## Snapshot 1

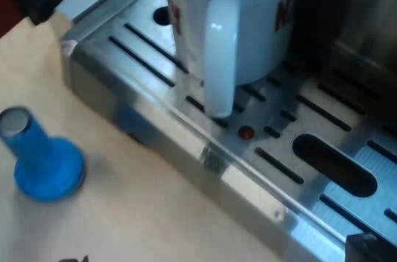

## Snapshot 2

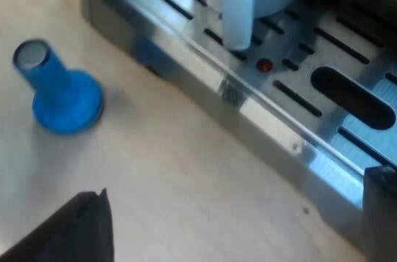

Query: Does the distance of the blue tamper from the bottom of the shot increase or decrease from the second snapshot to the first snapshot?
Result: decrease
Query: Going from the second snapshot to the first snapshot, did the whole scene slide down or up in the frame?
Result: down
